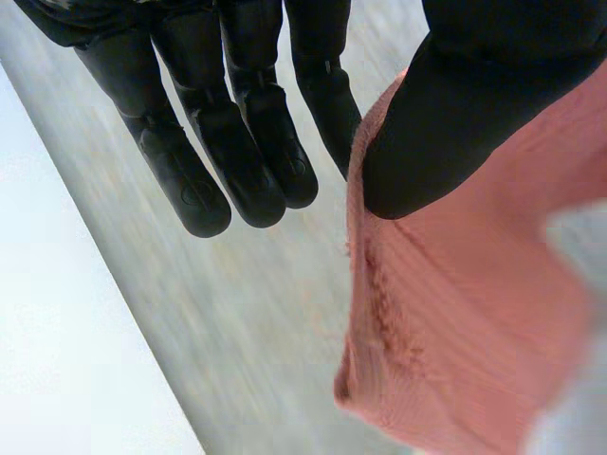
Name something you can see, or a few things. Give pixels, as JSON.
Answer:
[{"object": "towel", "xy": [455, 323]}]

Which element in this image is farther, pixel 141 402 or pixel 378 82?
pixel 378 82

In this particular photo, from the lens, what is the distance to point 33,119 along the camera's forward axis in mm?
648

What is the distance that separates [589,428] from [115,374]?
605 mm

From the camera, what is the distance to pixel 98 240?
616mm

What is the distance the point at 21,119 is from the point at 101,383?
1.553 feet

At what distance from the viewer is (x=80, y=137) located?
0.640 m

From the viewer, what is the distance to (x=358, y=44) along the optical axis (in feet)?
2.119

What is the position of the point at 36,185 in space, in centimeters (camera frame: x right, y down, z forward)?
(-43.6, -7.4, 60.0)

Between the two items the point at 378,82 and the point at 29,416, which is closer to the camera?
the point at 29,416

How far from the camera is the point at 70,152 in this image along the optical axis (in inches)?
25.15

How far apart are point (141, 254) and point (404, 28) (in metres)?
0.592

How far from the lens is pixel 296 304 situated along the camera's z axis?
0.591 metres

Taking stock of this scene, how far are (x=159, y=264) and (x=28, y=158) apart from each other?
0.930 feet

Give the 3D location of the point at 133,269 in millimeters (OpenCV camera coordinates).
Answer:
(-280, 64, 607)

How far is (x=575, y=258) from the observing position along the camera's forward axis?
58.6 centimetres

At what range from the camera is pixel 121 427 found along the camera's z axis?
49.5cm
